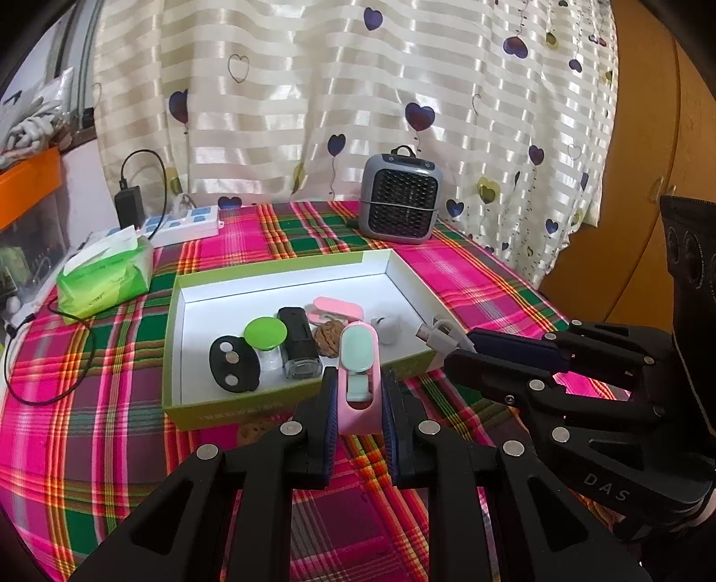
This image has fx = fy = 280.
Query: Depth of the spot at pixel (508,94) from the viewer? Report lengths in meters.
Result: about 0.441 meters
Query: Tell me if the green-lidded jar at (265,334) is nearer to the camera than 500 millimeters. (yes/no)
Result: yes
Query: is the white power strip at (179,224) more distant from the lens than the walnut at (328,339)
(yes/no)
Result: yes
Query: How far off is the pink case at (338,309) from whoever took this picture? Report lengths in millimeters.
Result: about 243 millimeters
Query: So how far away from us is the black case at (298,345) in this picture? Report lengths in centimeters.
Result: about 20.7 centimeters
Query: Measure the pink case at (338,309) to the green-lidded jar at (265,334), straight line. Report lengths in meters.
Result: about 0.071 meters
